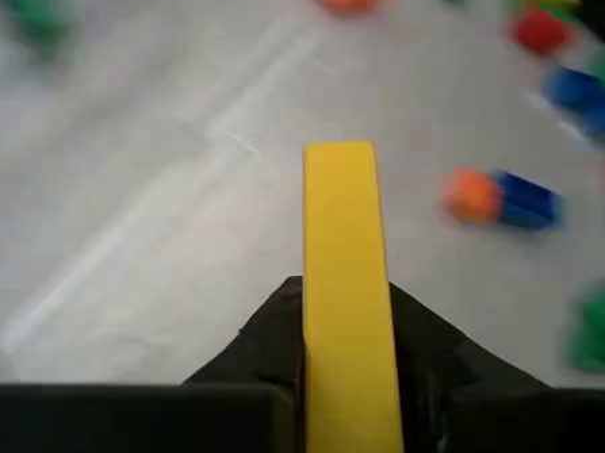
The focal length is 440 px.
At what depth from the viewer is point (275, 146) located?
1.039 feet

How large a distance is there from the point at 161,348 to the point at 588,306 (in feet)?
1.17

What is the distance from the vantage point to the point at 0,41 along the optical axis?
0.26m

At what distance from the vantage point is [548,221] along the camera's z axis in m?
0.38

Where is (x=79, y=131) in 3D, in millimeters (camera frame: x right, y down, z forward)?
(-137, -58, 261)

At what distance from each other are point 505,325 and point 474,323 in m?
0.03

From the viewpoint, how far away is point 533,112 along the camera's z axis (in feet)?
1.52

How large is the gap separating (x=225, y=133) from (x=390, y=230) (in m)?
0.14

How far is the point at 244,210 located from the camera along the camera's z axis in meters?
0.29

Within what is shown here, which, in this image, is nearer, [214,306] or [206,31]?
[214,306]

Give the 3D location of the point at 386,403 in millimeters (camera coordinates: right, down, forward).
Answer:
(13, 27, 68)

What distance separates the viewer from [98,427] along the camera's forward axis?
3.5cm

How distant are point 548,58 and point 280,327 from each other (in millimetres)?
563

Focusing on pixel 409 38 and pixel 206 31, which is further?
pixel 409 38

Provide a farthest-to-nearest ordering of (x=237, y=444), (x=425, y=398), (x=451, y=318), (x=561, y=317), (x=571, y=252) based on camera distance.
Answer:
1. (x=571, y=252)
2. (x=561, y=317)
3. (x=451, y=318)
4. (x=425, y=398)
5. (x=237, y=444)

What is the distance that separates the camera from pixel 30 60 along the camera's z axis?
26.4 centimetres

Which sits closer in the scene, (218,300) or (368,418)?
(368,418)

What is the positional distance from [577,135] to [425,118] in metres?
0.21

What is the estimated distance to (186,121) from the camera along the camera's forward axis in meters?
0.29

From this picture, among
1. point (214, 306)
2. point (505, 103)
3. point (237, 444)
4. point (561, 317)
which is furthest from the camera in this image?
point (505, 103)

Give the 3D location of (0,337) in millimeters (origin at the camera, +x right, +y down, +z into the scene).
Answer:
(-150, 55, 210)

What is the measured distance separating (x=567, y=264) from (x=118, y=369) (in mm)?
379

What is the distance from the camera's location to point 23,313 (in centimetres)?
21.8
